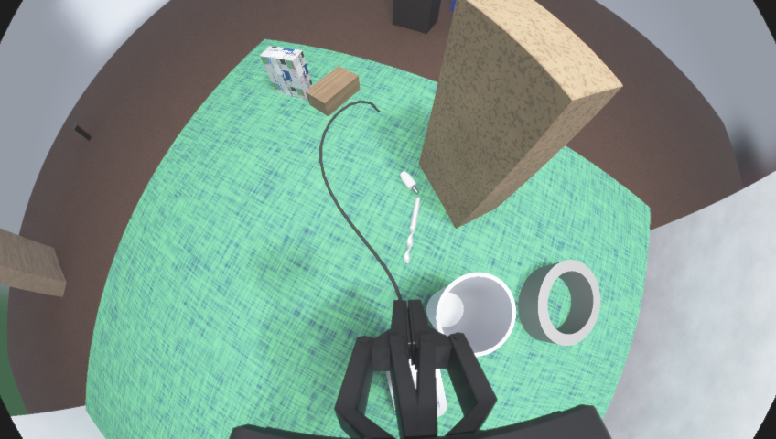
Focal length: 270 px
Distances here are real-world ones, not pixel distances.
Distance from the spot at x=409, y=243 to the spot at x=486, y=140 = 163mm
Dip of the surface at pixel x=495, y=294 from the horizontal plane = 85°
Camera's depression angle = 73°
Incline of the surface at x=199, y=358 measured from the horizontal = 0°
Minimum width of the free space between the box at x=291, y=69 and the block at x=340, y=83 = 14mm
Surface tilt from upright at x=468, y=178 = 0°
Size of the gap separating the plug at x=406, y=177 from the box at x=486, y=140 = 18mm
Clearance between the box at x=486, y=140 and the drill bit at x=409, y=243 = 23mm
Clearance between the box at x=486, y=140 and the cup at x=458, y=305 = 65mm
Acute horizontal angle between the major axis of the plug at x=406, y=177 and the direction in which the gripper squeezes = 57°
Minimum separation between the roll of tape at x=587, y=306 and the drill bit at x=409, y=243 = 149mm
